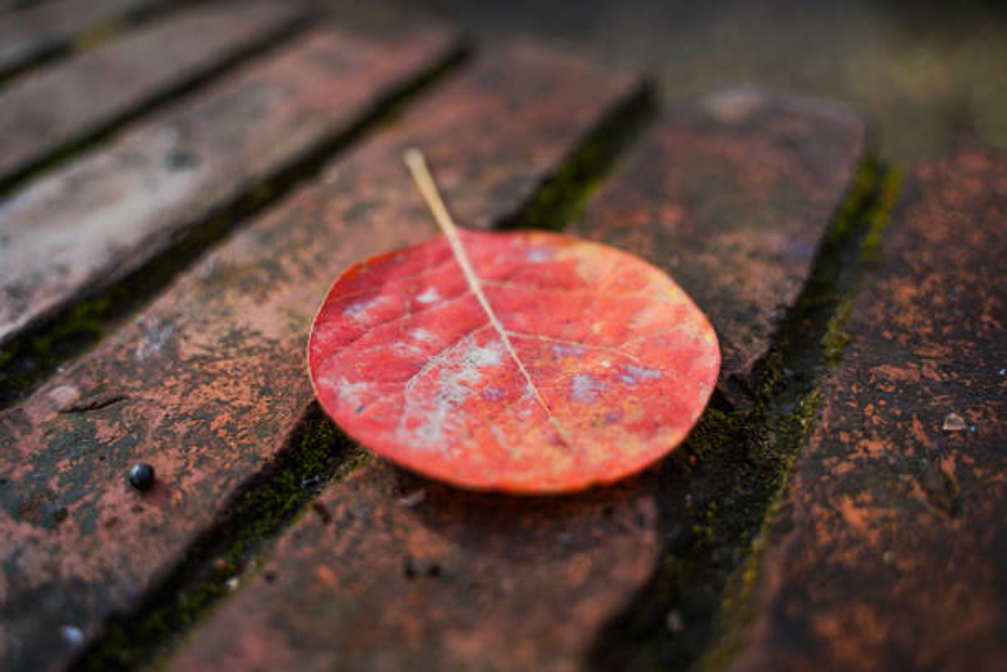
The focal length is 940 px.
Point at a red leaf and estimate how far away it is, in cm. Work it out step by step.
Location: (512, 359)
Endpoints: (308, 350), (716, 373)
Span in the image = √((716 - 308)² + (373 - 350)²) = 409 px
Physical span ≈ 5.8 cm
Distance from the camera = focal length × physical span / span in the image = 940 × 5.8 / 409 = 13.3 cm
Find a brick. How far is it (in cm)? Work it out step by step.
Location: (733, 210)
Endpoints: (719, 391), (782, 98)
Span in the image = √((782 - 719)² + (391 - 98)²) = 300 px
Physical span ≈ 5.4 cm
Distance from the camera = focal length × physical span / span in the image = 940 × 5.4 / 300 = 16.9 cm
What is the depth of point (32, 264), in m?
0.164
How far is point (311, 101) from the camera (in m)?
0.202
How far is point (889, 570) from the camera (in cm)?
12.0
